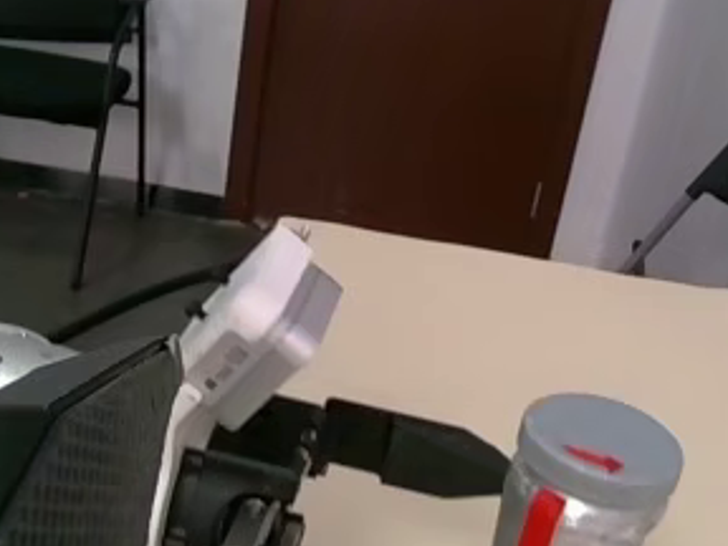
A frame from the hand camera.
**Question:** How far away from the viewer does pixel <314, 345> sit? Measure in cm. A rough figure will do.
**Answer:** 30cm

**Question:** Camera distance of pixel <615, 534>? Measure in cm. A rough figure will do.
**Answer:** 29cm

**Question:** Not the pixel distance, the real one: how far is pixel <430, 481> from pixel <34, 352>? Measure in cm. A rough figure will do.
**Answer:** 14cm

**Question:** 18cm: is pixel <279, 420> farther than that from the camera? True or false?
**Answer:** true

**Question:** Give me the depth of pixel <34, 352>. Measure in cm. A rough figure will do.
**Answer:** 30cm

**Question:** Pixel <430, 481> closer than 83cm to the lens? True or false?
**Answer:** true

